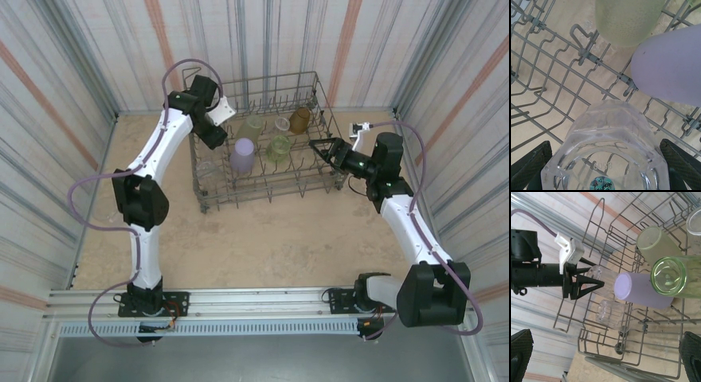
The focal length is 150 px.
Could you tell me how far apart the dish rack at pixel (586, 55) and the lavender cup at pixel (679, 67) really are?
17.1 centimetres.
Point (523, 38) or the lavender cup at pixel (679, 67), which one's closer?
The lavender cup at pixel (679, 67).
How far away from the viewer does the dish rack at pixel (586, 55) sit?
25.1 centimetres.
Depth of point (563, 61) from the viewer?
28.3 centimetres.
